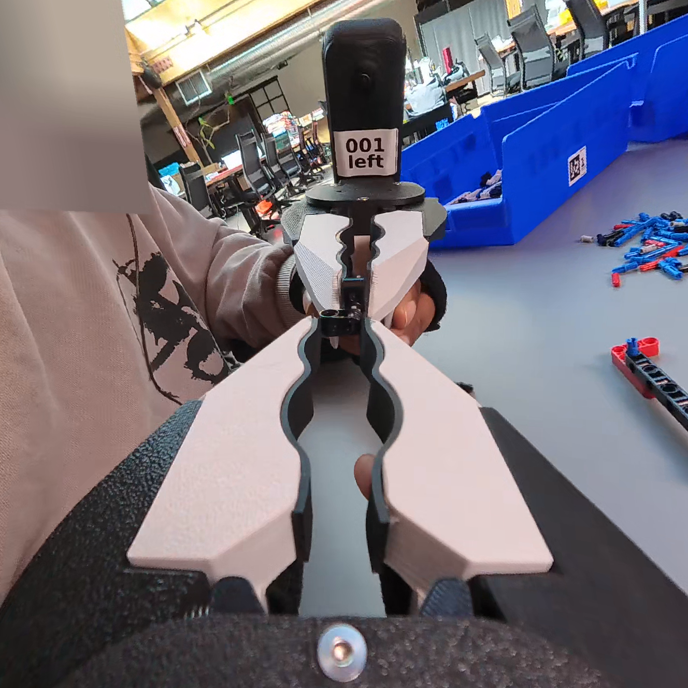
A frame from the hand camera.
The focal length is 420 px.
The range from the camera to the spot at pixel (x=384, y=480) is 75 millimetres.
Between the spot at pixel (x=517, y=316) and the spot at pixel (x=601, y=379), the lens is nearest to the spot at pixel (x=601, y=379).
The estimated depth of the spot at pixel (x=315, y=581) from the camera is 192 millimetres.
Subtracting the depth of the spot at pixel (x=60, y=590) from that of the spot at pixel (x=42, y=225) gives 202 millimetres.
The camera sees the spot at pixel (x=606, y=69) at a depth of 519 millimetres.
The distance separating the spot at pixel (x=601, y=379) and the spot at pixel (x=517, y=316) is roughly 95 millimetres.
The vector from the spot at pixel (x=384, y=480) to the spot at pixel (x=315, y=581) has a length of 147 millimetres.
